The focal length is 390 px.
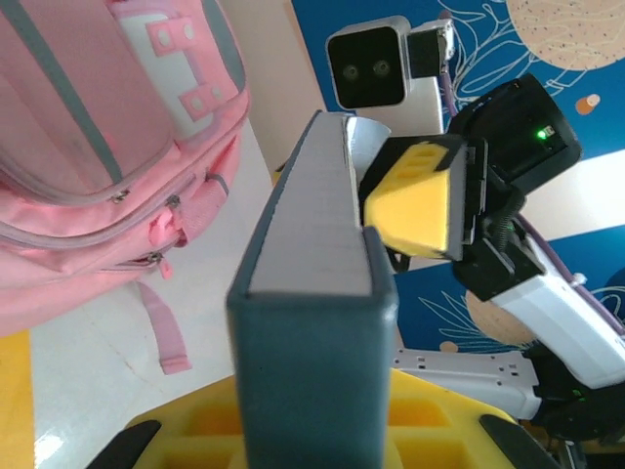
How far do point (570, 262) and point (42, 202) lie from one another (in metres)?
0.77

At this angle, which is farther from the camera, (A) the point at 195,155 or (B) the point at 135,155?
(A) the point at 195,155

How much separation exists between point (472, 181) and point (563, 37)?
21.17 inches

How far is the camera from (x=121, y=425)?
318mm

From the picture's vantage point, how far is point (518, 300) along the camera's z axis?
335mm

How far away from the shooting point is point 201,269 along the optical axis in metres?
0.46

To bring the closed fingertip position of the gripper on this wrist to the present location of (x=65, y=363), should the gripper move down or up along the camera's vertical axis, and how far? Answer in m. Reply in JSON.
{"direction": "down", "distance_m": 0.064}

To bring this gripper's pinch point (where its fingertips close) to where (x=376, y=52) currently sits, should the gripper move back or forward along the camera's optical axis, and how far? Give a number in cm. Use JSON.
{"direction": "forward", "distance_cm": 11.0}

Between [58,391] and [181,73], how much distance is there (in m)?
0.28

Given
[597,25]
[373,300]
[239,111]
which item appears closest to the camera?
[373,300]

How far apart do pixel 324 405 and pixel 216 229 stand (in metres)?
0.48

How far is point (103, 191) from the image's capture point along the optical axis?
23.9 cm

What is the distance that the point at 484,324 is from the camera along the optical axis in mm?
758

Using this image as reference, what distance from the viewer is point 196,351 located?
42.2 centimetres

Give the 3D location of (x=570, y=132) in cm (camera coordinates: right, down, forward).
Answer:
(16.3, -6.4, 24.1)

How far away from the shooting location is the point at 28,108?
20.5 centimetres

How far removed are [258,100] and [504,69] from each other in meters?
0.42

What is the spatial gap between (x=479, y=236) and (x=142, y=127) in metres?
0.26

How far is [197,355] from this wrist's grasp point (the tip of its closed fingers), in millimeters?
366

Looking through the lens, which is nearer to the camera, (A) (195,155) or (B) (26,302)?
(B) (26,302)

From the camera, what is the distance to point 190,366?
0.40 meters

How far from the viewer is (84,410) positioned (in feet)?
0.96

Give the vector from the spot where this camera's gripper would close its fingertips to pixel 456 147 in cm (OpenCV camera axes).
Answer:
(6.7, -7.6, 8.9)

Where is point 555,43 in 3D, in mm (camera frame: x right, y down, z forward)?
(370, -291, 580)

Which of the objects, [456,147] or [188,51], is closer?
[456,147]

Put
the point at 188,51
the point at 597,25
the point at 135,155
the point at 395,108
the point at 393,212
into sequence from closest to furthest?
the point at 393,212
the point at 395,108
the point at 135,155
the point at 188,51
the point at 597,25

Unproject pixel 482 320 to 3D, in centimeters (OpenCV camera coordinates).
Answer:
(33.6, 17.2, 75.7)
